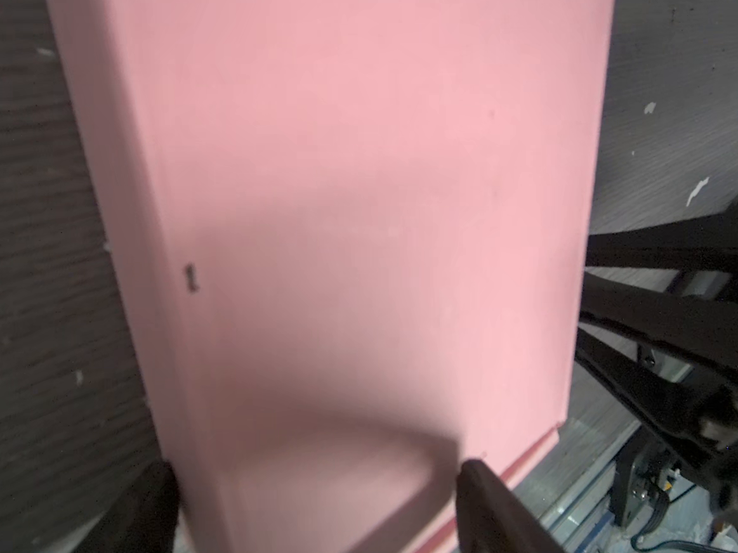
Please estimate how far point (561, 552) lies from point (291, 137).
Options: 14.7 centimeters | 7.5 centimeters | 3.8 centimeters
7.5 centimeters
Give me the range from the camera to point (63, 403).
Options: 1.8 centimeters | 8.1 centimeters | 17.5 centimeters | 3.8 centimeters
8.1 centimeters
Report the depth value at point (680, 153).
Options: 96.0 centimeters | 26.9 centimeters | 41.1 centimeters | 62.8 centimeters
26.9 centimeters
